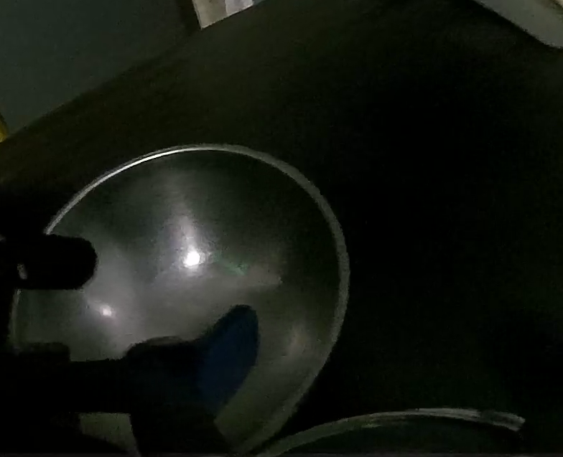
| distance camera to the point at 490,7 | 322mm. |
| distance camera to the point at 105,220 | 222mm. |
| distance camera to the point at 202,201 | 225mm. |
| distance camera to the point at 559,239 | 215mm. |
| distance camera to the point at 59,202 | 300mm. |
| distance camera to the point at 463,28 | 320mm. |
